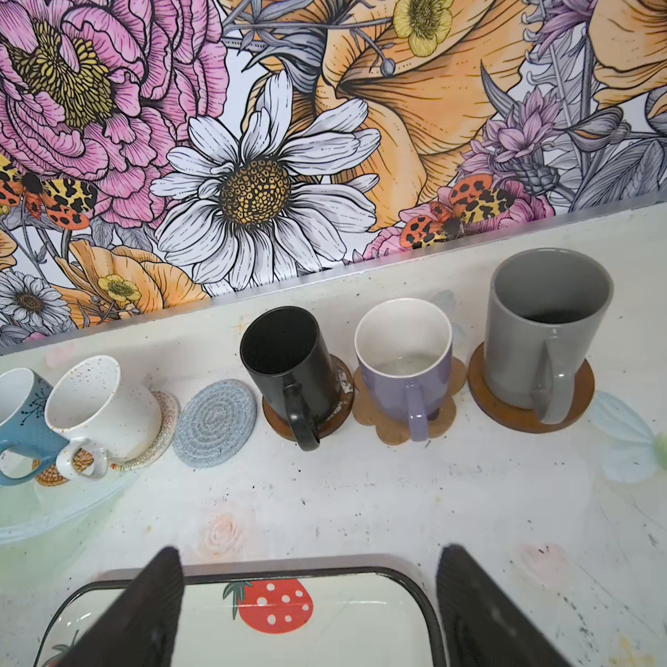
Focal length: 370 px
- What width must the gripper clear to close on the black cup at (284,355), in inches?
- approx. 2.9 inches
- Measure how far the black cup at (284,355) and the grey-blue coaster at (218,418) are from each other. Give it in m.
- approx. 0.121 meters
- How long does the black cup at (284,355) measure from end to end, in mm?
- approx. 122 millimeters
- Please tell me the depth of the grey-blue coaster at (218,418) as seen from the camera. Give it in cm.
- approx. 45.6 centimeters
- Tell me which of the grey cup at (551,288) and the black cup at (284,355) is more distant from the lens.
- the black cup
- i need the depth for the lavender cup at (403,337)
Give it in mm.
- approx. 393 millimeters
